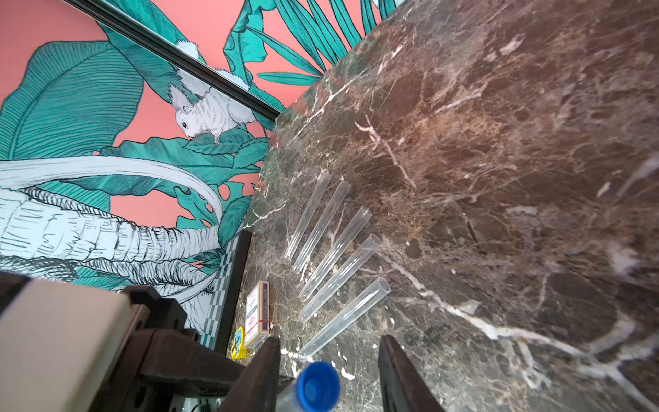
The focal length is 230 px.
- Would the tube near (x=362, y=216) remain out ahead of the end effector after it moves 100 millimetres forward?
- Yes.
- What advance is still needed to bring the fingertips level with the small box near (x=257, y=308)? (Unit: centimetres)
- About 21.8 centimetres.
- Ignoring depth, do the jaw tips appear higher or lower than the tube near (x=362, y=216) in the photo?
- Lower.
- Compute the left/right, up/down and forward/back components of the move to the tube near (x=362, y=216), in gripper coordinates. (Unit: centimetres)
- 3.9 centimetres to the right, then 3.4 centimetres down, then 16.9 centimetres forward.
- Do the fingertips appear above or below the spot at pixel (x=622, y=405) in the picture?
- Above.
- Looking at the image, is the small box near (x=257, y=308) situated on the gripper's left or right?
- Left.
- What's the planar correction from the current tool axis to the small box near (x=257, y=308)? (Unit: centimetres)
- 11.8 centimetres to the left, then 22.3 centimetres down.
